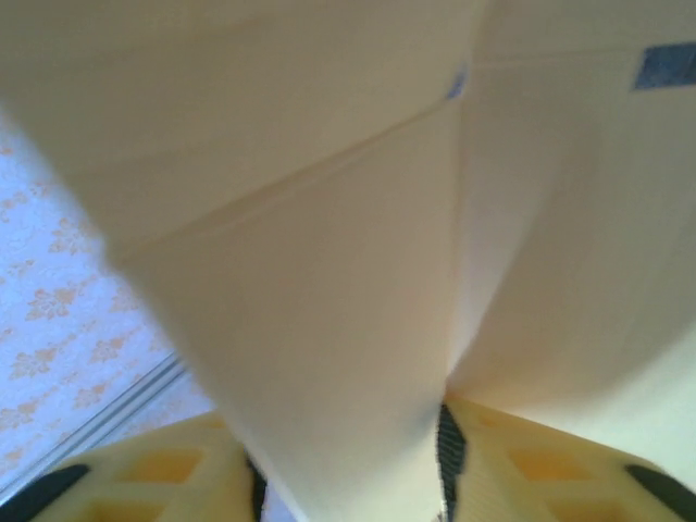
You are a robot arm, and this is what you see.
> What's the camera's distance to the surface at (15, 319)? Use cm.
That's 44.7cm.
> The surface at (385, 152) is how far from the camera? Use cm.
Around 9.2cm.
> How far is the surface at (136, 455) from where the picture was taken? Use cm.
Maybe 6.6cm.
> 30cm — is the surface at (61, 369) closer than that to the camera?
no
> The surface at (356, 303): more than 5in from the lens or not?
no
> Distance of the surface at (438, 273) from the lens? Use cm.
10.2cm, roughly.
